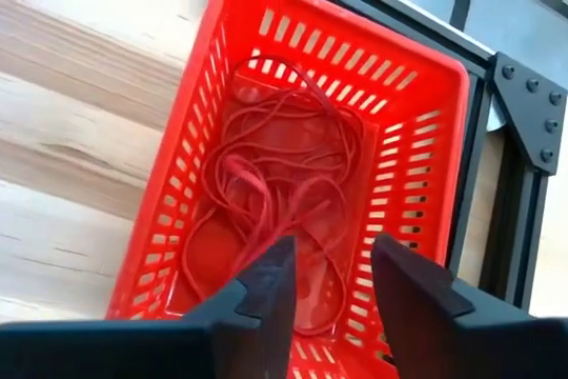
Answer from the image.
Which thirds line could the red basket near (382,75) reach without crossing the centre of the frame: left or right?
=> Right.
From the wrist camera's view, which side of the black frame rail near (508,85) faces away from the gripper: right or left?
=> Right.
